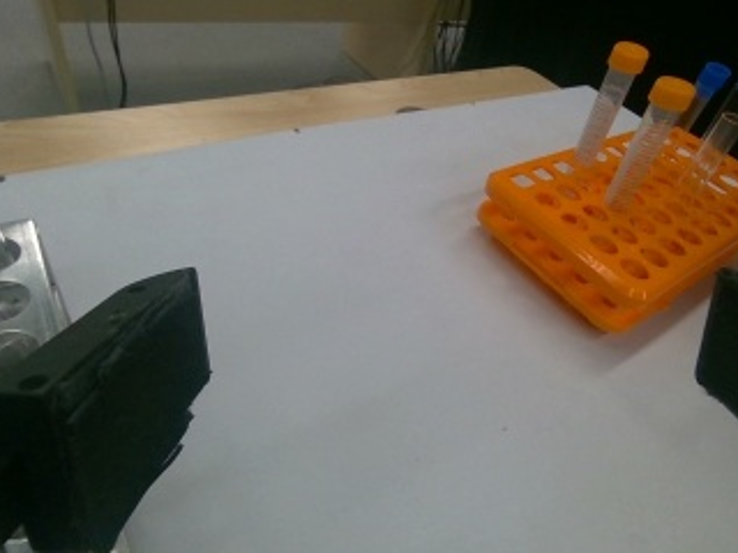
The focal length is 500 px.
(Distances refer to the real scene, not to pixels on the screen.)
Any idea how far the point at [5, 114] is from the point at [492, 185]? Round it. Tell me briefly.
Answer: I get 69 inches.
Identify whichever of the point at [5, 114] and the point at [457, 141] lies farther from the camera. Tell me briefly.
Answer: the point at [5, 114]
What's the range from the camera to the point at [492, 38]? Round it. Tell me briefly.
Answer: The depth is 55 inches.
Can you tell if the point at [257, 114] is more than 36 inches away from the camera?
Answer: No
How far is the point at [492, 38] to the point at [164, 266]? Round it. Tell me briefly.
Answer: It comes to 54 inches.
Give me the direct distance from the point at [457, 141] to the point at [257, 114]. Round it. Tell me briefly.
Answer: About 7 inches apart.
